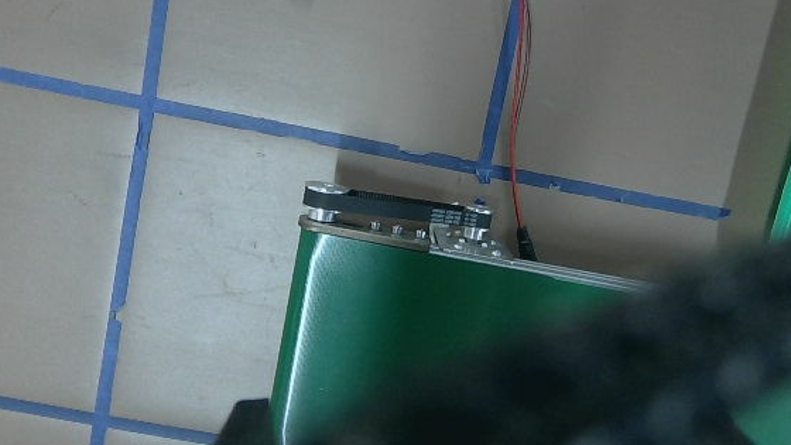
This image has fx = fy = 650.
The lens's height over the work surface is 18.2 inches.
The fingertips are 12.3 inches off the work surface.
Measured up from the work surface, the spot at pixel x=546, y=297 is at 2.8 inches.
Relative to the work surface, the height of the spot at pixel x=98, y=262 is 0.0 inches.
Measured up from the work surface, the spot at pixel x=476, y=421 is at 12.8 inches.
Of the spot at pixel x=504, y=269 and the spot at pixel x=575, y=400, the spot at pixel x=504, y=269 is lower.
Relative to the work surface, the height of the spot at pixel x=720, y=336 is 11.5 inches.
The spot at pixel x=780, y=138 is 0.0 inches above the work surface.
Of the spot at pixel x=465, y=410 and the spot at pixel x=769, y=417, the spot at pixel x=465, y=410 is higher.
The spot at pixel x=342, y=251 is 2.9 inches above the work surface.
